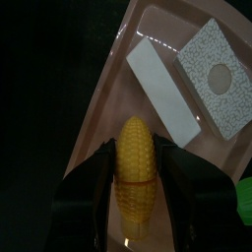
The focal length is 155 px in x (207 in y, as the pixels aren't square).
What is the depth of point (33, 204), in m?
0.196
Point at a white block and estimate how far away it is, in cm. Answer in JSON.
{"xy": [166, 87], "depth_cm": 13.1}
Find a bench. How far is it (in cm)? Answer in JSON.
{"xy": [49, 69], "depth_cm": 17.7}
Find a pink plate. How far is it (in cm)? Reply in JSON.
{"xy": [98, 118], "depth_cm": 16.7}
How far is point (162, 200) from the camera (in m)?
0.164
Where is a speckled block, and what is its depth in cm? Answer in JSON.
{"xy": [219, 79], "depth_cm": 12.7}
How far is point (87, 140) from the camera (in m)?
0.165
